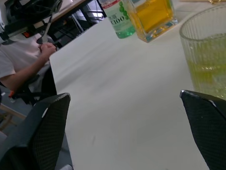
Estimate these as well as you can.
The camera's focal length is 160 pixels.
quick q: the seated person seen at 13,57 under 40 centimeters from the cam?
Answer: no
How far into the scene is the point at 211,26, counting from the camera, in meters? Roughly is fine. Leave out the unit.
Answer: 0.20
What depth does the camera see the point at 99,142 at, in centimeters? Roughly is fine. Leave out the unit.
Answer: 24
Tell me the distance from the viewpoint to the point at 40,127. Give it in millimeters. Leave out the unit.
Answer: 61
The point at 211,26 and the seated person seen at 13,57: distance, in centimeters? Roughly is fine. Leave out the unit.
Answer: 105
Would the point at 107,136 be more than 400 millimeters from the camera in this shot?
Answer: no
